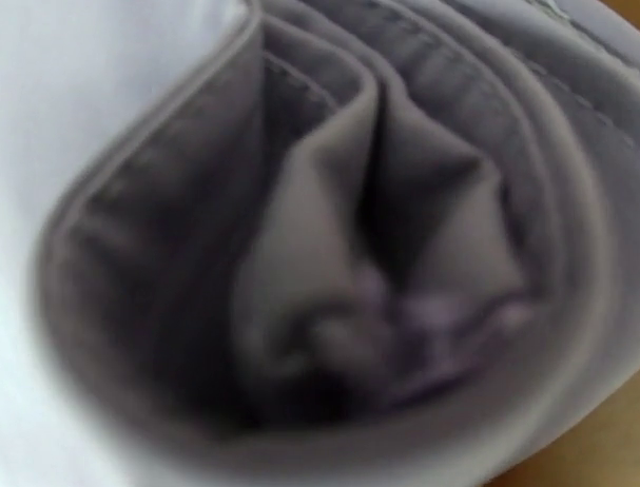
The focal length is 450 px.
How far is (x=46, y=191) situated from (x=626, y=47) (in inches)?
4.78

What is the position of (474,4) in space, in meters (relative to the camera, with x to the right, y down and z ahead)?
(0.025, -0.040, 0.061)

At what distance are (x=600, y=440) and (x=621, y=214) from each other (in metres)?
0.051

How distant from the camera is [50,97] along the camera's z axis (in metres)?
0.081

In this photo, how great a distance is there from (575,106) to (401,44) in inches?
1.21

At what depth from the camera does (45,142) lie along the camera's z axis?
0.084 metres

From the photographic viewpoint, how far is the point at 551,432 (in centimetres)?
7.5

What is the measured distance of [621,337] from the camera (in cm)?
6.8

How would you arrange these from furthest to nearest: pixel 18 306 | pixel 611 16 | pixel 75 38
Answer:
1. pixel 18 306
2. pixel 75 38
3. pixel 611 16

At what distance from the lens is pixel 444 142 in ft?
0.216

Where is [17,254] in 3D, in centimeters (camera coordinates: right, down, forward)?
(-7.9, 0.2, 9.5)

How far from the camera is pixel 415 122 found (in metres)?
0.066

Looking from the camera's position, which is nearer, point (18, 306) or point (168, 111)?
point (168, 111)

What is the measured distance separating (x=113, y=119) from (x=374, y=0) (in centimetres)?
5.4

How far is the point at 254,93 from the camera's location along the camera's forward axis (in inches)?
2.81

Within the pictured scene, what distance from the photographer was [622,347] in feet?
0.225

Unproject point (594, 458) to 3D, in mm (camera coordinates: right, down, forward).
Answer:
(62, 48, 77)

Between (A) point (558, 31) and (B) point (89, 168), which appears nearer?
(A) point (558, 31)

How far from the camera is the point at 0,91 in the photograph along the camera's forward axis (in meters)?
0.084

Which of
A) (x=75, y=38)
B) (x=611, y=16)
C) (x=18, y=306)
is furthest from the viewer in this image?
(x=18, y=306)

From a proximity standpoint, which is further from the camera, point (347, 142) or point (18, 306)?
point (18, 306)

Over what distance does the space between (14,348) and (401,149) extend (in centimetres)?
12.1

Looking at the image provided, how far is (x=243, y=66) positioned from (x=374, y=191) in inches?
1.21
